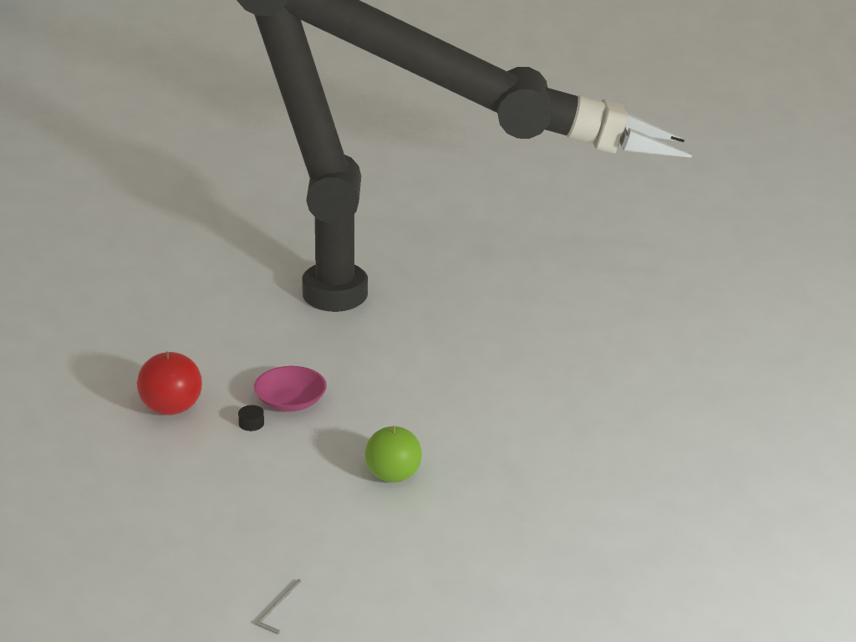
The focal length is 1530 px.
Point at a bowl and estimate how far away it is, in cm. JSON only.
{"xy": [290, 388], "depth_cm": 206.0}
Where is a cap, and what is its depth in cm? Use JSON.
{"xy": [251, 418], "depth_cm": 197.4}
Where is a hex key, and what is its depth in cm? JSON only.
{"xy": [273, 607], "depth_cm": 169.4}
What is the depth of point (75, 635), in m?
1.654
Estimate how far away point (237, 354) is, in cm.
213.7
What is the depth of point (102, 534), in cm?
179.8
